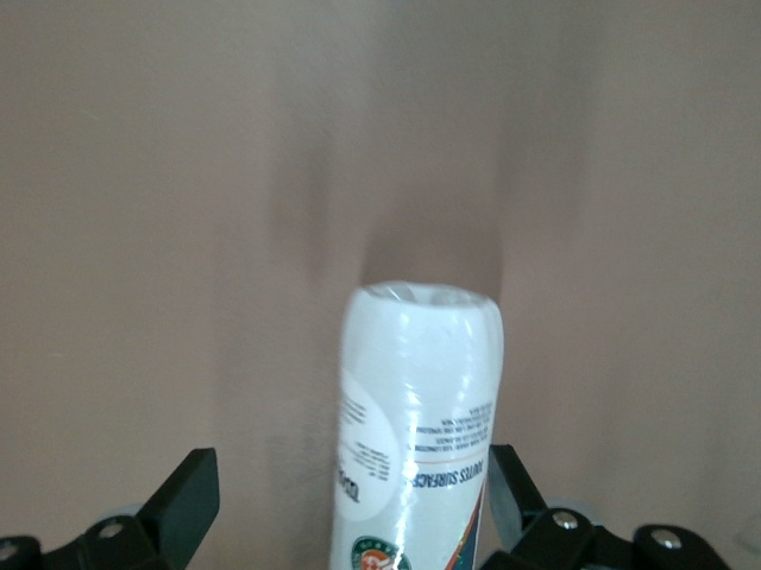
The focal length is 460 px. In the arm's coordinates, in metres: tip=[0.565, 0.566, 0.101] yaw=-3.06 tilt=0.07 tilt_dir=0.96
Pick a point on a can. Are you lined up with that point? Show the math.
Can: pixel (422, 393)
Spot straight below the gripper: (361, 409)
Error right in the picture ≈ 0.027 m
Error up in the picture ≈ 0.009 m
Picture right, in the arm's axes = (cos(yaw), sin(yaw)) = (cos(-3.06), sin(-3.06)) = (-0.997, -0.082)
Picture up, in the arm's axes = (-sin(yaw), cos(yaw)) = (0.082, -0.997)
Move = error right × picture right + error up × picture up = 0.027 × (-0.997, -0.082) + 0.009 × (0.082, -0.997) = (-0.026, -0.011) m
Goal = tip + move = (0.565, 0.566) + (-0.026, -0.011) = (0.539, 0.555) m
Length of the move = √((-0.026)² + (-0.011)²) = 0.028 m
Lined up (within 0.02 m)? 0.028 ≥ 0.02, so no
